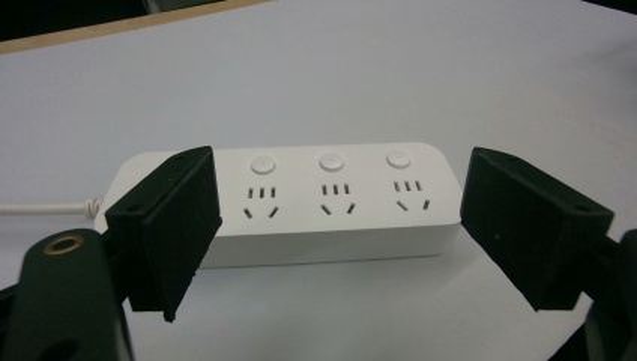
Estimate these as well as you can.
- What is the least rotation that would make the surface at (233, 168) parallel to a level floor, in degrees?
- 2 deg
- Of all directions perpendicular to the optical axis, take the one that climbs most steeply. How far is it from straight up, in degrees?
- 46 deg
